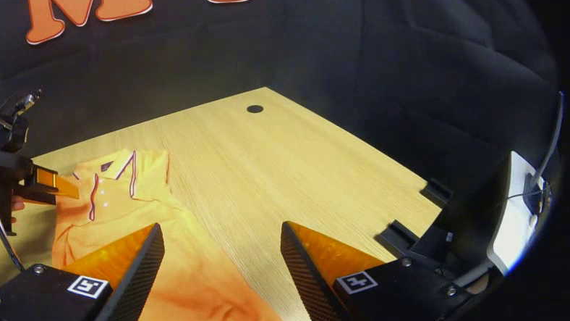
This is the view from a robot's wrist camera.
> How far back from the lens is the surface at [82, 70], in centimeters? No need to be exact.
38 centimeters
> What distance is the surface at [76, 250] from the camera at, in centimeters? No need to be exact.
24 centimeters
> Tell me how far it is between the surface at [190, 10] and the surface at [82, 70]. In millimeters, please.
353 millimeters
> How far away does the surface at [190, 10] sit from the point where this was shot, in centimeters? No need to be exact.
46 centimeters
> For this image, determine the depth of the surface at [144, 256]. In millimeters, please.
93 millimeters
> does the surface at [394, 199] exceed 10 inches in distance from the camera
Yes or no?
yes
